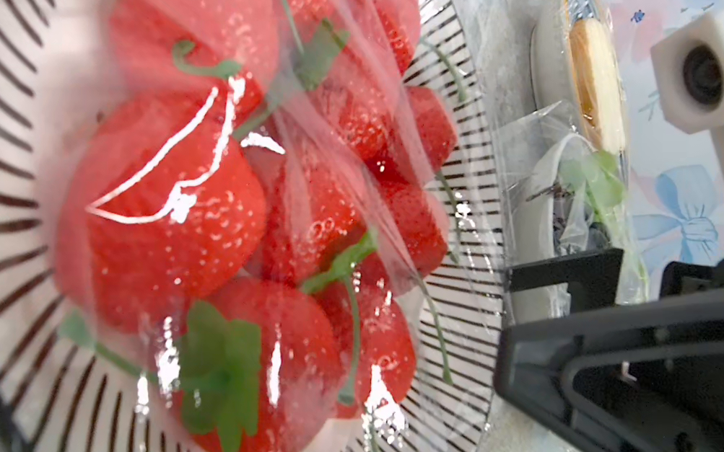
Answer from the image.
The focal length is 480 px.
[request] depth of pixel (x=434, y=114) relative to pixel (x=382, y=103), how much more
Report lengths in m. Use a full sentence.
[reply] How much farther pixel (x=434, y=114) is than pixel (x=382, y=103) from the camera: 0.027 meters.
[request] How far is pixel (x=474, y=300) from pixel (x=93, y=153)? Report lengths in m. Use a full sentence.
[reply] A straight line from pixel (x=474, y=300) to pixel (x=93, y=153) would be 0.156 meters long.
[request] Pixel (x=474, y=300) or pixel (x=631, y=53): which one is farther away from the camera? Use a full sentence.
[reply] When pixel (x=474, y=300) and pixel (x=631, y=53) are compared by camera distance, the farther is pixel (x=631, y=53).
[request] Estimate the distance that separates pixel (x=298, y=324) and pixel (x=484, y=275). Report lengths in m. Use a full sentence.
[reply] The direct distance between pixel (x=298, y=324) and pixel (x=484, y=275) works out to 0.119 meters.
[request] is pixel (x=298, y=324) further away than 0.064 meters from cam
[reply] Yes.
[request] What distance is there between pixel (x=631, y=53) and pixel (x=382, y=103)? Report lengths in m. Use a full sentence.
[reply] The vector from pixel (x=631, y=53) to pixel (x=382, y=103) has a length of 0.599 meters.
